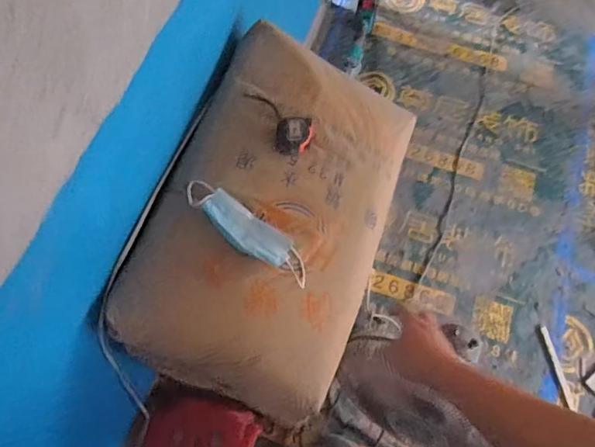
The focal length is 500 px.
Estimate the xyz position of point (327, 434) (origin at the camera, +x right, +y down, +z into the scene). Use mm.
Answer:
(80, 569, 1343)

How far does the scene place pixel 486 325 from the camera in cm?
149.8

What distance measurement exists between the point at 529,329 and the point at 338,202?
2.984 feet

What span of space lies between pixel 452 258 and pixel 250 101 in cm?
92.1

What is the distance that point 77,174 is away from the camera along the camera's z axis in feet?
2.089

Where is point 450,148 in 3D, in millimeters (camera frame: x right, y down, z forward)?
(525, -257, 1711)

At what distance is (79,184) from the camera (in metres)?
0.647

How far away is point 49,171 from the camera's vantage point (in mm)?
581

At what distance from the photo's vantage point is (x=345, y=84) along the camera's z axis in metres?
0.996

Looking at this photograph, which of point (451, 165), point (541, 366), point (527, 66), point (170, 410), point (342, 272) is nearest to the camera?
point (342, 272)

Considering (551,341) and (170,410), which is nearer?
(170,410)

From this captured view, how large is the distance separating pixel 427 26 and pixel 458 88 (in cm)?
26.3

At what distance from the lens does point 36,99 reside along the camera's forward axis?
1.720 feet

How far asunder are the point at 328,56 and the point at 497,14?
2.379 feet

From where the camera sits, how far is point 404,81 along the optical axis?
1851mm

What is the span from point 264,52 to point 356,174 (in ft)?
0.979

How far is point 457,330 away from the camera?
111.0 cm

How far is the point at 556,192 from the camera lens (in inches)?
65.90

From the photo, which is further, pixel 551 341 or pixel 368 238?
pixel 551 341

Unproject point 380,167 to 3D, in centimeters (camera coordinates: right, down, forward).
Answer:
(16.0, -10.8, 95.9)

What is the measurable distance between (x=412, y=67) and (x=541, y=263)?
0.832 metres

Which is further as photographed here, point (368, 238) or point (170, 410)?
point (170, 410)

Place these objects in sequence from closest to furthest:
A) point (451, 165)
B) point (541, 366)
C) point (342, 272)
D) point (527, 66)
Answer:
point (342, 272), point (541, 366), point (451, 165), point (527, 66)
